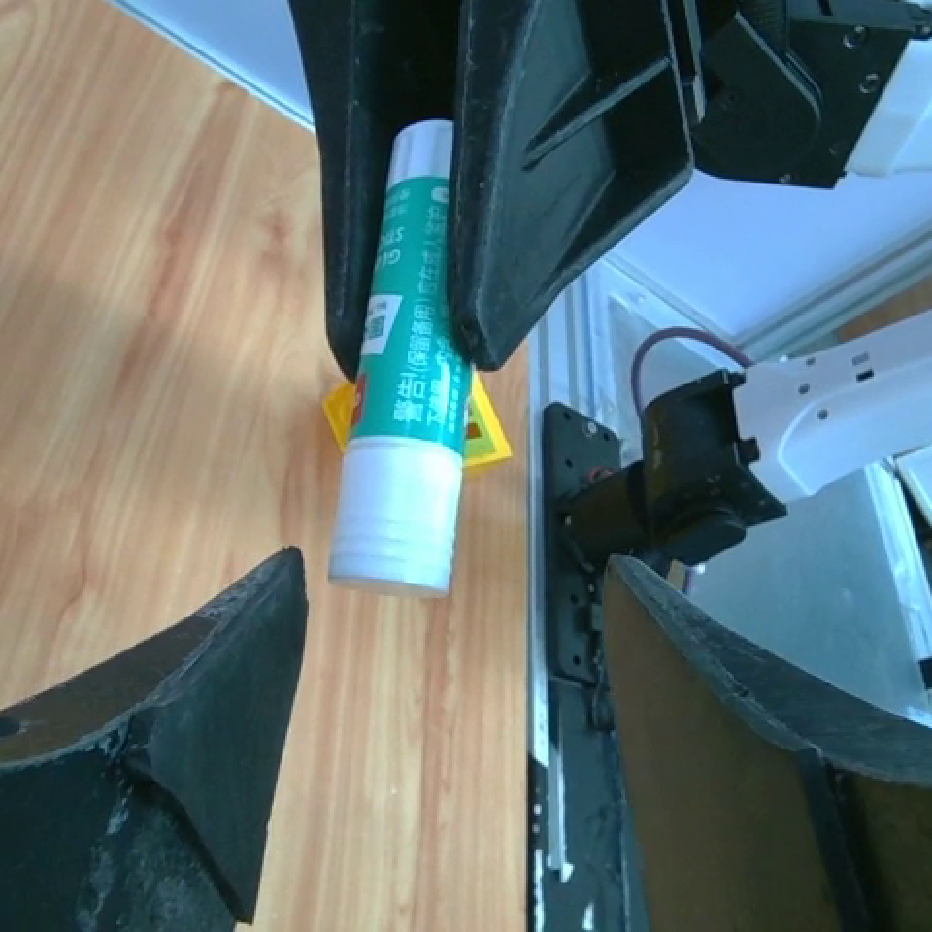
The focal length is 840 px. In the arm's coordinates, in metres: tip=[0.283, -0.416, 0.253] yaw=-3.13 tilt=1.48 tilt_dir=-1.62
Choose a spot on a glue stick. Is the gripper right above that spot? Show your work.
Glue stick: pixel (402, 457)
Spot straight below the gripper: (82, 799)
Gap right in the picture ≈ -0.022 m (measured in the arm's xy plane; from this camera angle, the point appears right of the landing spot)
Gap up in the picture ≈ 0.006 m
Picture right, in the arm's axes = (cos(yaw), sin(yaw)) = (cos(-3.13), sin(-3.13)) = (-1.000, -0.012)
Picture up, in the arm's axes = (-sin(yaw), cos(yaw)) = (0.012, -1.000)
Move = gap right · picture right + gap up · picture up = -0.022 · (-1.000, -0.012) + 0.006 · (0.012, -1.000) = (0.022, -0.006) m
New position = tip + move = (0.283, -0.416) + (0.022, -0.006) = (0.305, -0.422) m
Length of the move = √(0.022² + (-0.006)²) = 0.023 m
Lined up (within 0.02 m)? 0.023 ≥ 0.02, so no
